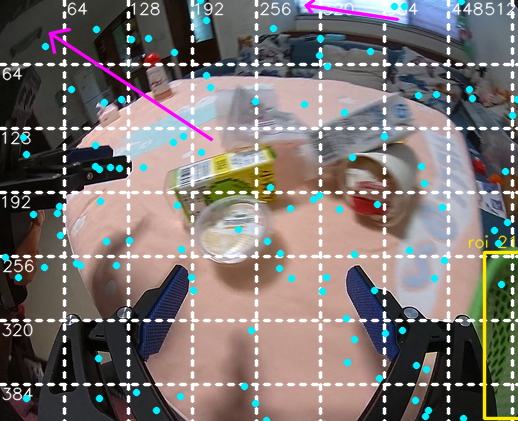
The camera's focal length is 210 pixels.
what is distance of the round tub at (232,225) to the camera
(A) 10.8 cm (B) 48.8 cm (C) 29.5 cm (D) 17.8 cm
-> D
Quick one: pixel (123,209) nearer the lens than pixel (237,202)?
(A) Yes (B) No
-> B
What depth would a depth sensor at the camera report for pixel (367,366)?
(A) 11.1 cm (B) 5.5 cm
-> A
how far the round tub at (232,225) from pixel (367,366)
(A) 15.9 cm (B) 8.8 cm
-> A
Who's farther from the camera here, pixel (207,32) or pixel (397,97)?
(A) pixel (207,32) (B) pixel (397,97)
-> A
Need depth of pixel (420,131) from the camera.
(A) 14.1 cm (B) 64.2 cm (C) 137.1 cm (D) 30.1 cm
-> D
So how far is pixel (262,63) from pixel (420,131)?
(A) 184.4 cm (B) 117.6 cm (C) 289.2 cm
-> A
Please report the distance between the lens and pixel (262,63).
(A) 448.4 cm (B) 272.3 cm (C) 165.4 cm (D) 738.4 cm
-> C
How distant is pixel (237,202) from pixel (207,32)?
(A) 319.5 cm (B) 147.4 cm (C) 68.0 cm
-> A
